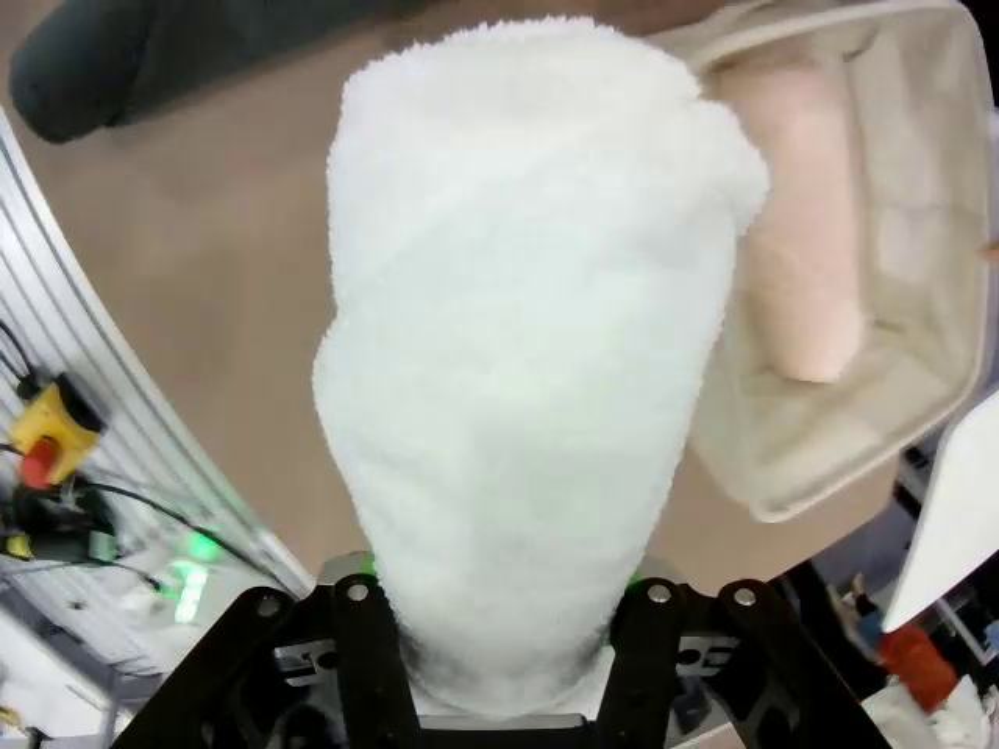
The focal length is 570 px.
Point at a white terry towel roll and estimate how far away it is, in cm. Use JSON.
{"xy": [531, 359], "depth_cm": 7.8}
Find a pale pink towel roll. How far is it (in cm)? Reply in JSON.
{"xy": [796, 234], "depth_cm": 29.6}
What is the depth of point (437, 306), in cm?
7.9
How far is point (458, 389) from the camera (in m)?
0.081
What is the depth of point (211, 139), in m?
0.264
